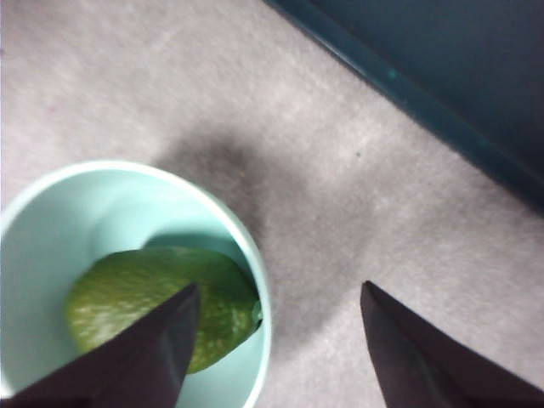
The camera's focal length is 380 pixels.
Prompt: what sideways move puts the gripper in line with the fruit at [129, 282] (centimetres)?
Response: That's 6.2 cm to the left.

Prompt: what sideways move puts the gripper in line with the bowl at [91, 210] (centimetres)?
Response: That's 8.8 cm to the left.

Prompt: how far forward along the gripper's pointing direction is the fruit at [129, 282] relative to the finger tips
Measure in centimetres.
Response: Close to 3.1 cm.

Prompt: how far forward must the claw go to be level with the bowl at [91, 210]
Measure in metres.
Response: It's 0.062 m.

